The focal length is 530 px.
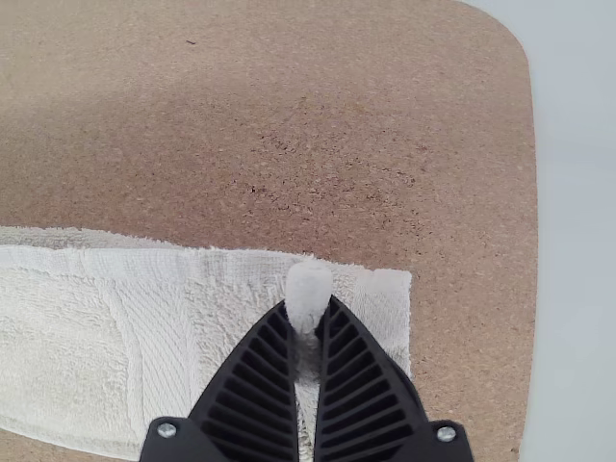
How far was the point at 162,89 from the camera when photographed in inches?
9.79

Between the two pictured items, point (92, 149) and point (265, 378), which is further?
point (92, 149)

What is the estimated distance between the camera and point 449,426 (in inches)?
3.73

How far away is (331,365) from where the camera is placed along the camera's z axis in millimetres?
123

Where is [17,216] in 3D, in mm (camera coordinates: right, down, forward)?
(-151, -14, 229)

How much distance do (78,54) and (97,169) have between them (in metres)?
0.082

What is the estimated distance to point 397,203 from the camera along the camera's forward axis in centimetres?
23.2

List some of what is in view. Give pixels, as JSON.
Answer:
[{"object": "towel", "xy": [220, 298]}]

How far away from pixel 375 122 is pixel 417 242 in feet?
0.199

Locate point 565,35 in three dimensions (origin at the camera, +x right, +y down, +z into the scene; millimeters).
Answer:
(155, -129, 269)

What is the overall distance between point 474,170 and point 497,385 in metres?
0.099

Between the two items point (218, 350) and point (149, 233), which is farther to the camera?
point (149, 233)

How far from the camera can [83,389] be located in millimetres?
202

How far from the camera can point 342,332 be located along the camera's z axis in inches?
5.17

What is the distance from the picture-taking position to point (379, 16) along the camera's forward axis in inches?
10.41

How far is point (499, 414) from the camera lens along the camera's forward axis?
20.5cm

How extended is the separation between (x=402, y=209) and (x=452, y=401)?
87 mm

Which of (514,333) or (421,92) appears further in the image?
(421,92)
